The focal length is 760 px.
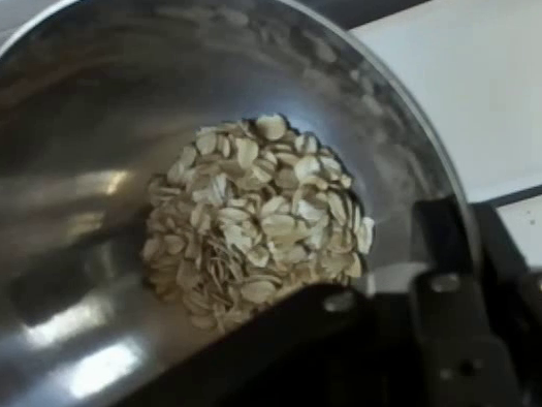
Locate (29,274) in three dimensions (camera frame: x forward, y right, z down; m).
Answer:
(0.217, -0.067, 0.020)

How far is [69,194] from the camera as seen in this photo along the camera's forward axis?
0.729 ft

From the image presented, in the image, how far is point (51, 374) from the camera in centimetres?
21.4

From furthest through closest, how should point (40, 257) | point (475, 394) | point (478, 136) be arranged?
point (478, 136)
point (40, 257)
point (475, 394)

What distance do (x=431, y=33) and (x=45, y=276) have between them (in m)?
0.173

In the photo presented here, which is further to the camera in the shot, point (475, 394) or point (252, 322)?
point (252, 322)

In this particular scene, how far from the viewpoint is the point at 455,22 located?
294mm

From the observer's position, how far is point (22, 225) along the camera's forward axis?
21.5cm

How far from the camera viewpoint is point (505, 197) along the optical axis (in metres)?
0.292

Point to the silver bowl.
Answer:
[59, 118]

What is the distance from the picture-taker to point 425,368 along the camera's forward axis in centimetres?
9.8

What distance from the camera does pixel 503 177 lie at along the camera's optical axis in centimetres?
29.2

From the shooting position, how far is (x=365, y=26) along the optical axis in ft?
1.001

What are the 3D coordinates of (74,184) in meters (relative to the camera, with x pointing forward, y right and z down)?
(0.222, -0.056, -0.006)

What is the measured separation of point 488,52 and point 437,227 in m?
0.163

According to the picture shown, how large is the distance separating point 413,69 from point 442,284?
188 mm

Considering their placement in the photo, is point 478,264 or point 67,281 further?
point 67,281
